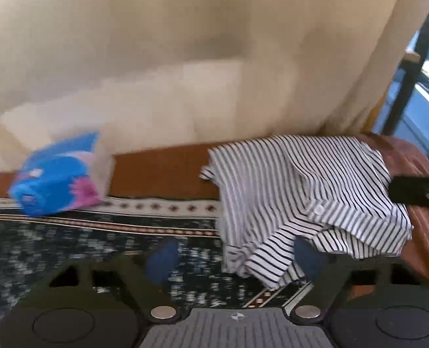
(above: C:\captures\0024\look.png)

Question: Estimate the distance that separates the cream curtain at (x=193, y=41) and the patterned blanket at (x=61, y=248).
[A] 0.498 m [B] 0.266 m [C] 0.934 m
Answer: [B]

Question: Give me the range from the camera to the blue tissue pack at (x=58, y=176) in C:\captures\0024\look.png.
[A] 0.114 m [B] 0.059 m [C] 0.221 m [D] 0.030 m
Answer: [C]

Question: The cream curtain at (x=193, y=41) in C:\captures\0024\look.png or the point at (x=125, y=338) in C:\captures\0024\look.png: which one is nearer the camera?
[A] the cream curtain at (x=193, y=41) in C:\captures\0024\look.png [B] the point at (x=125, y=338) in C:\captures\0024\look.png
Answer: [B]

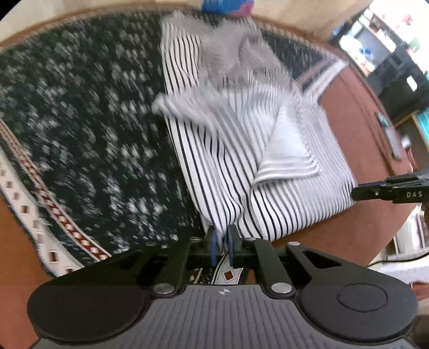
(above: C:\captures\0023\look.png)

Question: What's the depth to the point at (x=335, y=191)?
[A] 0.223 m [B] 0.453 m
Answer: [A]

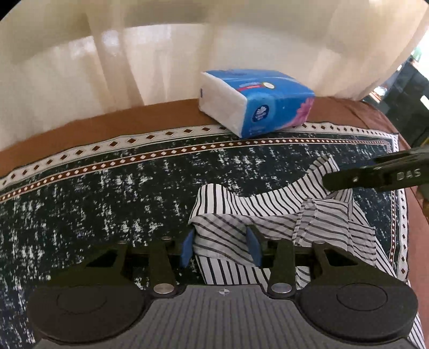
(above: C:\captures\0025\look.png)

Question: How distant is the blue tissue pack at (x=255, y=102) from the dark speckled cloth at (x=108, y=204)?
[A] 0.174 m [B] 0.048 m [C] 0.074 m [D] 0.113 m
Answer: [A]

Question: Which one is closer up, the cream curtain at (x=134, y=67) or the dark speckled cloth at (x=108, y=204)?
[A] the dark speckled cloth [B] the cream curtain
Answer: [A]

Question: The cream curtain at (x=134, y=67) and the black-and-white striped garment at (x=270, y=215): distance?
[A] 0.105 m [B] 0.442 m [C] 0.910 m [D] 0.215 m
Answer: [D]

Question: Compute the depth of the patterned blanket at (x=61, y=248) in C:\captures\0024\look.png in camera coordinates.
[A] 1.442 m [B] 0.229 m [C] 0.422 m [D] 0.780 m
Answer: [B]

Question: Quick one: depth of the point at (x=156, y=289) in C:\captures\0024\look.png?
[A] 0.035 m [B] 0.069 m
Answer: [B]

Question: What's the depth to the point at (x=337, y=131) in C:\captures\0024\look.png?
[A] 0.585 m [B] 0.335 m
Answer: [B]

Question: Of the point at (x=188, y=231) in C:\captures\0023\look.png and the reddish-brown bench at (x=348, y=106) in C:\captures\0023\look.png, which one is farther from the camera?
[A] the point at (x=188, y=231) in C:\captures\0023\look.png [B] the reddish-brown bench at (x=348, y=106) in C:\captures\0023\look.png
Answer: [B]

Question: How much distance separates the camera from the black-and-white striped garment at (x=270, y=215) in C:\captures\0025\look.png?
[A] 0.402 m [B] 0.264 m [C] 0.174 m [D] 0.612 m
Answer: [C]

